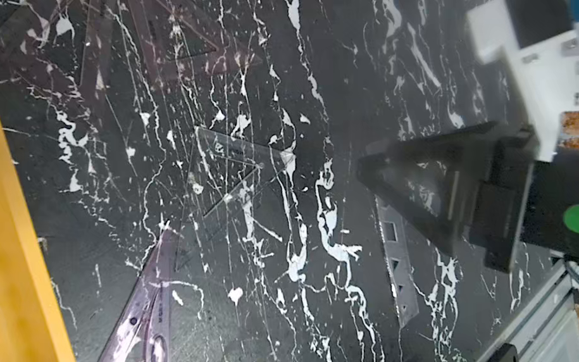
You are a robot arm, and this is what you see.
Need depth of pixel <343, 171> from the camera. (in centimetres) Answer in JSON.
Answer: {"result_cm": 36.0}
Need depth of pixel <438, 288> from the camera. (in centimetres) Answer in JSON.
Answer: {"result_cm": 44.7}
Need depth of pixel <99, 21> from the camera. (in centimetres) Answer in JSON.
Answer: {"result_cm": 23.1}
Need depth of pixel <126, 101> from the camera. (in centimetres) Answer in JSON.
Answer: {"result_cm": 24.2}
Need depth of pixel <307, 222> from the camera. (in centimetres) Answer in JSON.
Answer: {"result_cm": 33.3}
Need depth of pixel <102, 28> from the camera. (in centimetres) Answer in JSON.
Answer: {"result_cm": 23.2}
